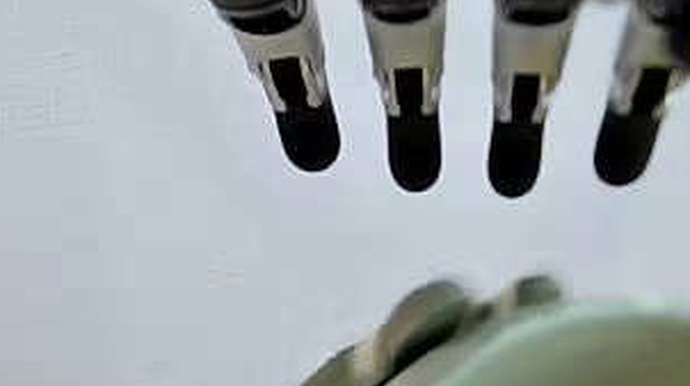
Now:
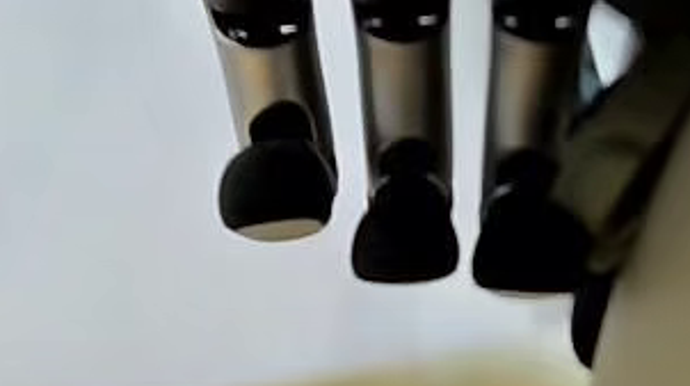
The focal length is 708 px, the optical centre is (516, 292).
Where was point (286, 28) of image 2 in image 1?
on the gripper
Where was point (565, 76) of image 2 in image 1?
on the gripper
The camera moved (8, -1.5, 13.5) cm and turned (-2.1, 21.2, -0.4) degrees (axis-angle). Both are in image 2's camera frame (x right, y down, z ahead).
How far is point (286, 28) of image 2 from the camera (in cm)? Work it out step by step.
In image 1: it moves with the camera, so can't triangulate
Depth by eye: about 10.5 cm
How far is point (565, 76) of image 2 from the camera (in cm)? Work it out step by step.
In image 1: it moves with the camera, so can't triangulate
Depth by eye: about 8.5 cm
